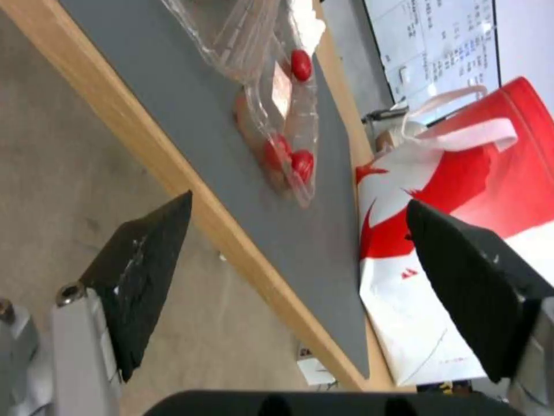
Prompt: Point [118, 52] and the spot at [288, 116]: which of them is farther from the lens? Answer in JSON.
Response: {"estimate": "spot at [288, 116]"}

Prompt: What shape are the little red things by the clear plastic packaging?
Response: Rounded, like small ovals

Prompt: distance point [40, 112] and the spot at [288, 116]
I need it in inches. Answer in JSON.
Response: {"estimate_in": 30.7}

Prompt: From this vantage point, how far off is point [253, 364]? I need it in inches. Answer in JSON.
Response: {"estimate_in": 50.8}

Prompt: Is it the case that point [272, 354] is closer to the camera than point [40, 112]? Answer in JSON.
Response: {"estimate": false}

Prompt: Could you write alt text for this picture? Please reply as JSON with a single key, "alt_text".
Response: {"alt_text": "Two black gripper fingers above a grey table with wooden edges, with a red and white bag and clear plastic packaging holding small red items."}

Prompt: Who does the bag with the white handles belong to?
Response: Can't tell from the photo

